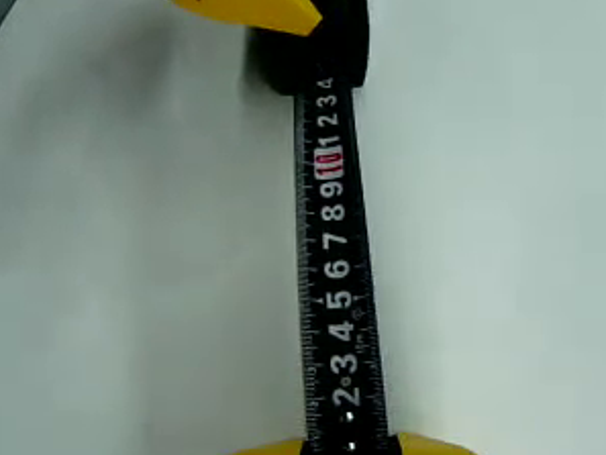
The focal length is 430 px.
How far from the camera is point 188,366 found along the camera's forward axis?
0.145 m

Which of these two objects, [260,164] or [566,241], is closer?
[566,241]

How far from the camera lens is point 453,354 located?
0.419 feet

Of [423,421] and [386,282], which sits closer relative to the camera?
[423,421]

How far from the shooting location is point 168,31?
0.224m

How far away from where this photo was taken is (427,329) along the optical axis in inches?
5.22

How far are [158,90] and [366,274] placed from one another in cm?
14.7

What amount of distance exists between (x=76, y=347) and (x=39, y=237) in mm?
63

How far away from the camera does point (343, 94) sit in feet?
0.517

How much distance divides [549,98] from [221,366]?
0.168m

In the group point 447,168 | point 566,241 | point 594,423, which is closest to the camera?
point 594,423

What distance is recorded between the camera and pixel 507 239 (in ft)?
0.452

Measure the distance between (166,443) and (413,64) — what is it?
182 millimetres

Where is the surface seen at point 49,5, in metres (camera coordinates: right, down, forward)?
(-0.228, -0.192, 0.294)

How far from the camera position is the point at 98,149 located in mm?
197

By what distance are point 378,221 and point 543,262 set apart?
0.061 m

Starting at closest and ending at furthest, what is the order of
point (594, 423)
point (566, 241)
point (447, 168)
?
point (594, 423) < point (566, 241) < point (447, 168)

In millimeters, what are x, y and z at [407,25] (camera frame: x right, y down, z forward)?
(48, -97, 187)

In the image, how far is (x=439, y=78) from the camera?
17.0cm

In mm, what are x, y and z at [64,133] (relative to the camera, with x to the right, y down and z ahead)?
(-134, -52, 210)

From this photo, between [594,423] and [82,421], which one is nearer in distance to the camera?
[594,423]

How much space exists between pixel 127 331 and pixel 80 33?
0.716 ft

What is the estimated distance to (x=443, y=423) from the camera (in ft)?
0.393
